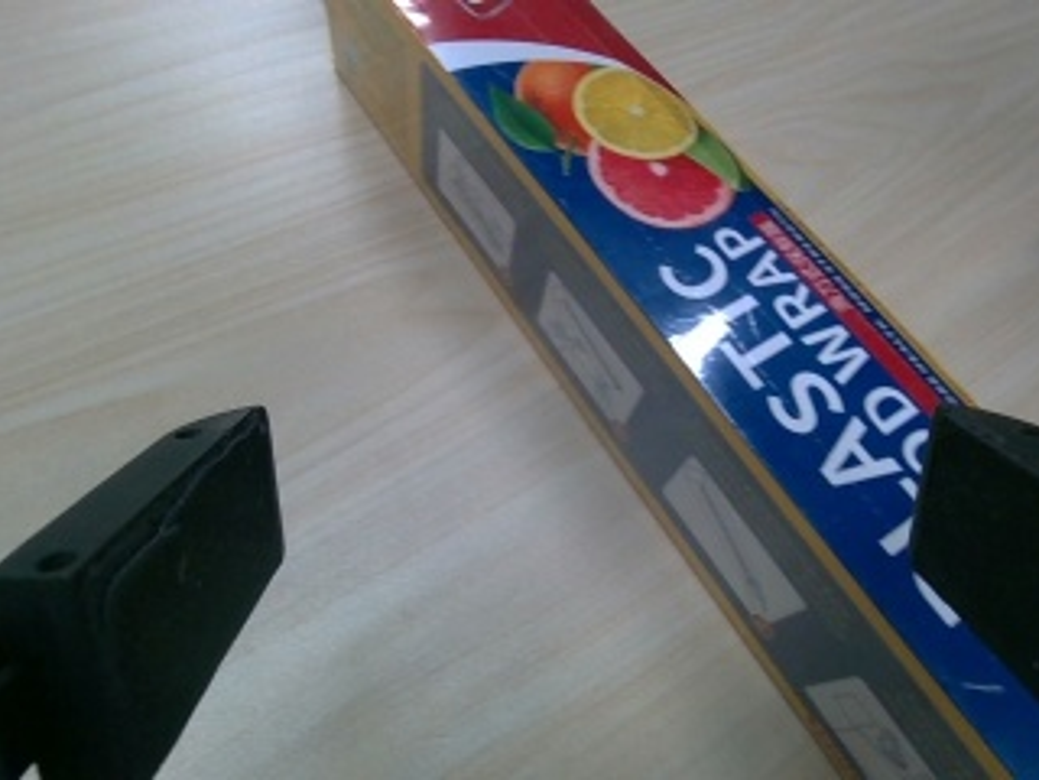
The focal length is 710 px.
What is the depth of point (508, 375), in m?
0.19
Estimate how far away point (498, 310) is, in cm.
19.9
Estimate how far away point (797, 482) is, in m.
0.13
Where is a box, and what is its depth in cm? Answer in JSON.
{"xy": [758, 391], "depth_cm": 13.5}
